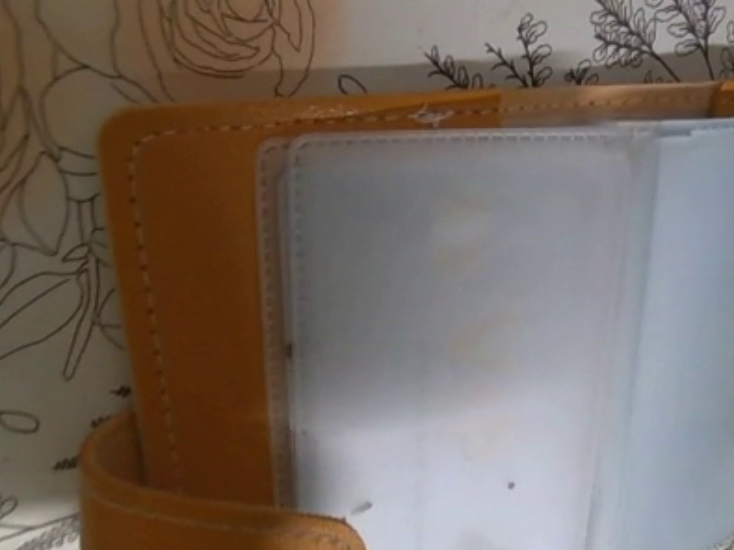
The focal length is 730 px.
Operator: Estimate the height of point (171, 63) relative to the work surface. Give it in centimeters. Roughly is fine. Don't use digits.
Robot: Zero centimetres
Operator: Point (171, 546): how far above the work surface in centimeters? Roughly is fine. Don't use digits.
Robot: Two centimetres
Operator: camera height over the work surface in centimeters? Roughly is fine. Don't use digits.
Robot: Ten centimetres
